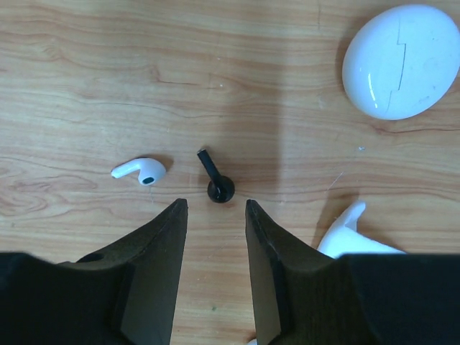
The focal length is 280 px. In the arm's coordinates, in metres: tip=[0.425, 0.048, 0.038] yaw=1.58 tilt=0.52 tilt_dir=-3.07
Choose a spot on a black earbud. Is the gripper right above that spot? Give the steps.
Black earbud: at (221, 187)
Spot straight below the gripper: (217, 197)
Error right in the image ≈ 0.002 m
Error up in the image ≈ 0.007 m
Image right, in the arm's axes = (cos(yaw), sin(yaw)) = (cos(1.58), sin(1.58)) = (-0.009, 1.000)
Image up, in the arm's axes = (-sin(yaw), cos(yaw)) = (-1.000, -0.009)
Move = error right × image right + error up × image up = 0.002 × (-0.009, 1.000) + 0.007 × (-1.000, -0.009) = (-0.007, 0.002) m
Goal = tip + move = (0.425, 0.048) + (-0.007, 0.002) = (0.418, 0.050) m
Distance to move = √((-0.007)² + 0.002²) = 0.007 m
Lined up (within 0.02 m)? 0.007 < 0.02, so yes
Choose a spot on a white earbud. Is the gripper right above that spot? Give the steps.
White earbud: at (152, 170)
Spot straight below the gripper: (217, 197)
Error right in the image ≈ -0.035 m
Error up in the image ≈ 0.017 m
Image right, in the arm's axes = (cos(yaw), sin(yaw)) = (cos(1.58), sin(1.58)) = (-0.009, 1.000)
Image up, in the arm's axes = (-sin(yaw), cos(yaw)) = (-1.000, -0.009)
Move = error right × image right + error up × image up = -0.035 × (-0.009, 1.000) + 0.017 × (-1.000, -0.009) = (-0.017, -0.035) m
Goal = tip + move = (0.425, 0.048) + (-0.017, -0.035) = (0.408, 0.013) m
Distance to move = √((-0.017)² + (-0.035)²) = 0.039 m
Lined up (within 0.02 m)? 0.039 ≥ 0.02, so no
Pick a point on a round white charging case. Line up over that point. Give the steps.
Round white charging case: at (401, 62)
Spot straight below the gripper: (217, 197)
Error right in the image ≈ 0.083 m
Error up in the image ≈ 0.073 m
Image right, in the arm's axes = (cos(yaw), sin(yaw)) = (cos(1.58), sin(1.58)) = (-0.009, 1.000)
Image up, in the arm's axes = (-sin(yaw), cos(yaw)) = (-1.000, -0.009)
Move = error right × image right + error up × image up = 0.083 × (-0.009, 1.000) + 0.073 × (-1.000, -0.009) = (-0.074, 0.082) m
Goal = tip + move = (0.425, 0.048) + (-0.074, 0.082) = (0.351, 0.130) m
Distance to move = √((-0.074)² + 0.082²) = 0.110 m
Lined up already (within 0.02 m)? 0.110 ≥ 0.02, so no
